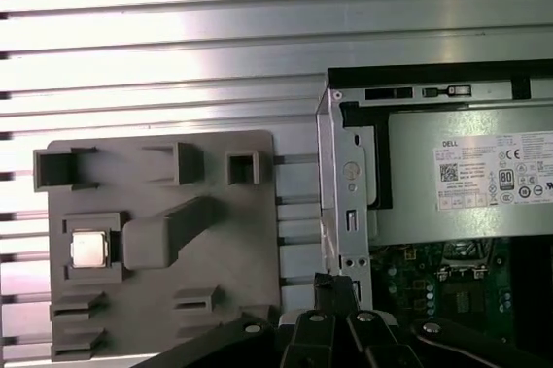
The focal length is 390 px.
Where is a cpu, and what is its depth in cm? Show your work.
Pixel: (89, 248)
Edge pixels: (71, 250), (108, 250)
Size in the image = 108 − 71 = 37 px
True size ≈ 3.4 cm
Depth = focal length × true size / size in the image = 390 × 3.4 / 37 = 35.8 cm
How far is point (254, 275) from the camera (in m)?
0.371
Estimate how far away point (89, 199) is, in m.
0.369
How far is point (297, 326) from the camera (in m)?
0.104
